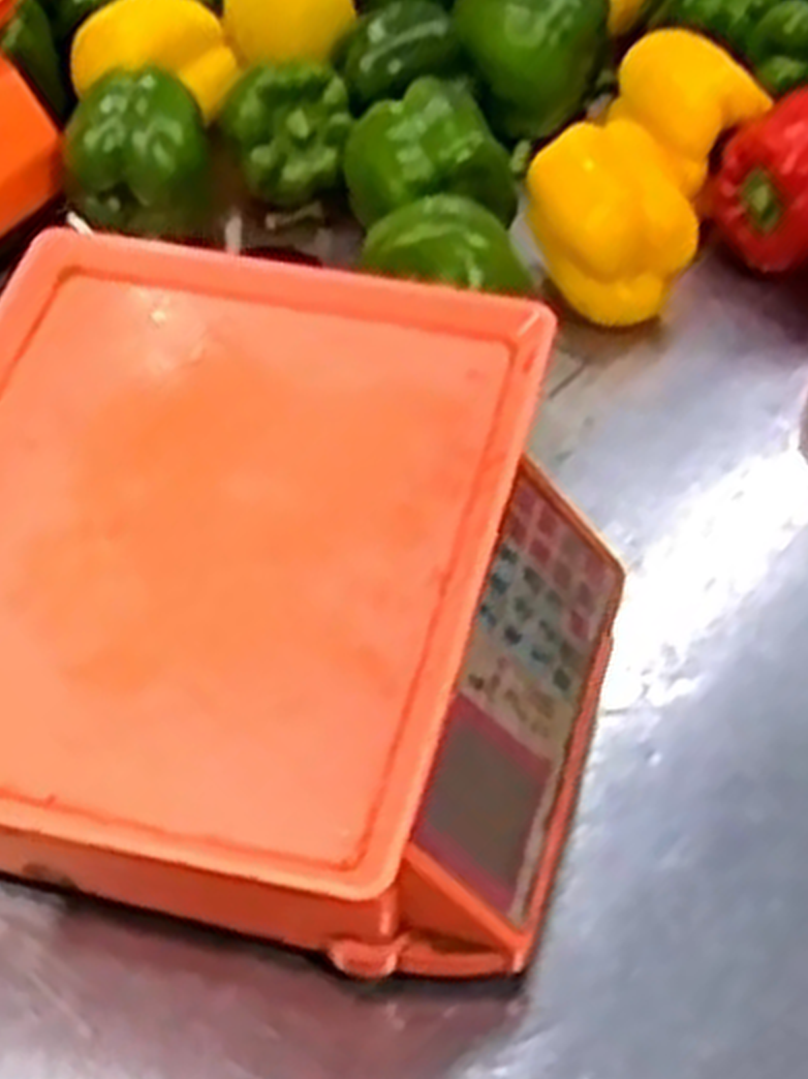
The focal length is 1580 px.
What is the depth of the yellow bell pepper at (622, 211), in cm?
85.4
